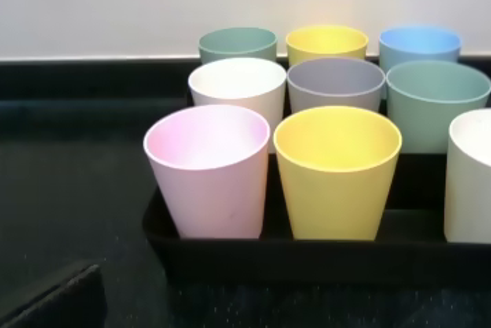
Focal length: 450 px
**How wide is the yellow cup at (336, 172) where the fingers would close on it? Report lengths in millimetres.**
Around 65 mm

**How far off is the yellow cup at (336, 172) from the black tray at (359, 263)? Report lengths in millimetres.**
Around 67 mm

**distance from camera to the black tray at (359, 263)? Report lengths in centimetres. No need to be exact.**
Around 27 cm

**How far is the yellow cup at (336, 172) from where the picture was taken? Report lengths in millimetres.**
Around 237 mm

